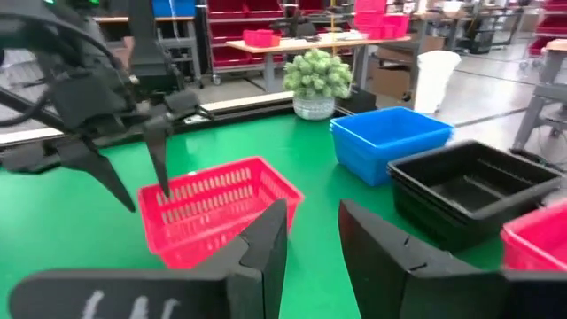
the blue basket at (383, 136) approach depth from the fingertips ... 39cm
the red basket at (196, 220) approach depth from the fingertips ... 20cm
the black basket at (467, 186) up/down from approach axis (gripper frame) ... down: 11cm
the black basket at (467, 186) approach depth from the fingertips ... 25cm
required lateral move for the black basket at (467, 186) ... right
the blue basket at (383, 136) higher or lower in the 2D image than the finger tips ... higher
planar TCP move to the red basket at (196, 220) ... left: 12cm, down: 13cm
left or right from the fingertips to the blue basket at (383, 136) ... right
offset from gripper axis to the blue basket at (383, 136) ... right: 16cm, down: 8cm
